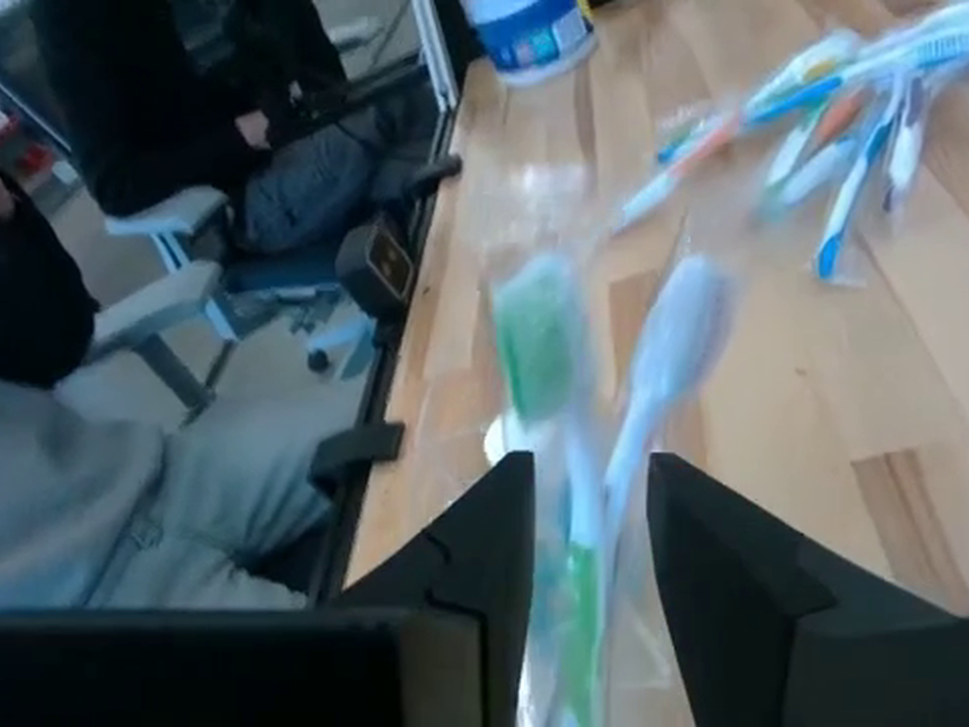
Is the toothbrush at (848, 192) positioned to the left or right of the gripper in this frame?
right
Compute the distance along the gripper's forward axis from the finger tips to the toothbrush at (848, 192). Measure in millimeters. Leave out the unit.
250
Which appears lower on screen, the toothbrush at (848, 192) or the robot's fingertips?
the robot's fingertips
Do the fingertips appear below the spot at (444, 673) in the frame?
no
